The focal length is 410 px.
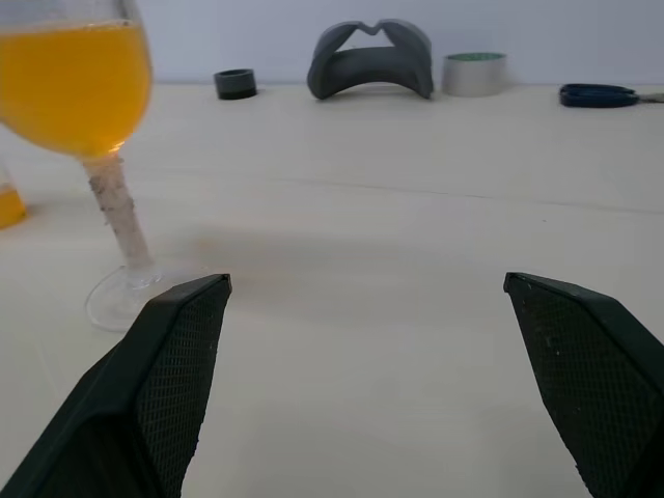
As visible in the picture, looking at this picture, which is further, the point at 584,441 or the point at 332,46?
the point at 332,46

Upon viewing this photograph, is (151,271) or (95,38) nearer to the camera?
(95,38)

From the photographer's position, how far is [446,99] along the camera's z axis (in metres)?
0.509

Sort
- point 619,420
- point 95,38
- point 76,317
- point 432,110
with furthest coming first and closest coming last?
point 432,110, point 76,317, point 95,38, point 619,420

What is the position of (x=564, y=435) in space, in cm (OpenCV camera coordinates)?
(4.6, 3.6, 7.8)

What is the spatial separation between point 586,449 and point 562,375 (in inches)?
0.52

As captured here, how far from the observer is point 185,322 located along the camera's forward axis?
0.073 metres

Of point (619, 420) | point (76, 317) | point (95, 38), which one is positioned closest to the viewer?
point (619, 420)

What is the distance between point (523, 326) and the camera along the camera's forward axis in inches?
3.75

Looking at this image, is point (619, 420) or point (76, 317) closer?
point (619, 420)

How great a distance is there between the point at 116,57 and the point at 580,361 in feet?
0.606

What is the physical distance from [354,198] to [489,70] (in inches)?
12.91

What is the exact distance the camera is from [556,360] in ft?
0.266

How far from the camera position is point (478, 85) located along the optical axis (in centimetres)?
50.9

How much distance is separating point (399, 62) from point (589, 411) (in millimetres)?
521

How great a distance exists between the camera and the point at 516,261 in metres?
0.216

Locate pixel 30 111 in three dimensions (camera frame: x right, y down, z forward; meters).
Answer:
(-0.115, -0.053, 0.158)

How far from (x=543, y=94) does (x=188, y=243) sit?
46.5cm

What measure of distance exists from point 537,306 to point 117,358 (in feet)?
0.271

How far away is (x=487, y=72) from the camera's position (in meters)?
0.503

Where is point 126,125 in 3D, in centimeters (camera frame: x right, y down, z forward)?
(-8.7, -5.4, 17.7)

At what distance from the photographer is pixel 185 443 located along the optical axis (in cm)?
7.1

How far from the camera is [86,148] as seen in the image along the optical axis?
17.2 cm
